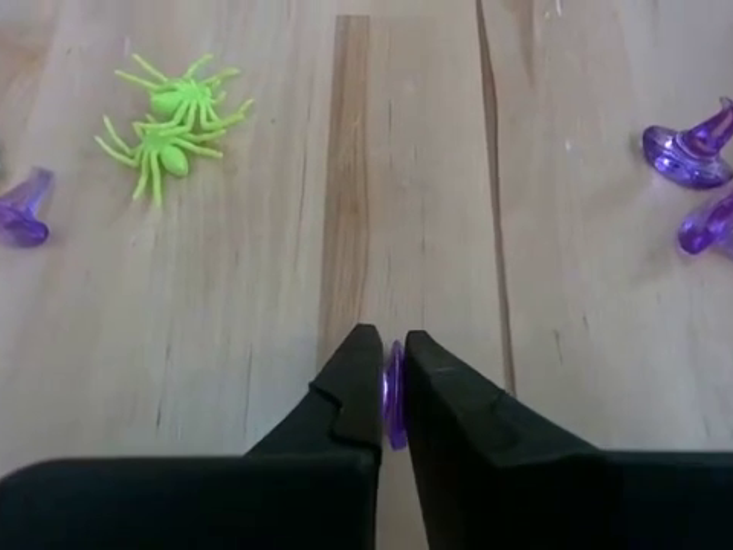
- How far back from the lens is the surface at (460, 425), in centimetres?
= 6.7
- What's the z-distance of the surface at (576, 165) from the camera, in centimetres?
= 13.0
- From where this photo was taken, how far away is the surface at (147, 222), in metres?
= 0.124
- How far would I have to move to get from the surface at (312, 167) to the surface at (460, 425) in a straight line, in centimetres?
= 8.3
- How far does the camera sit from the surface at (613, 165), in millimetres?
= 130
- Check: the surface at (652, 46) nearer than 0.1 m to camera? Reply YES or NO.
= NO
